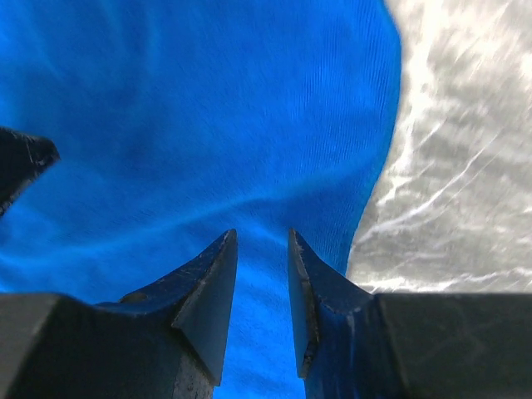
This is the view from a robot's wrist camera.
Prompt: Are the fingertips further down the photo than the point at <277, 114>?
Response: Yes.

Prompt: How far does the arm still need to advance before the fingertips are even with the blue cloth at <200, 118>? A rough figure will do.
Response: 0.07 m.

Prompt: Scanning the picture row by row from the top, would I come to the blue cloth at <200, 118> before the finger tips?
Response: Yes.

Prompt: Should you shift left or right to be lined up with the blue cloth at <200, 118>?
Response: Left.

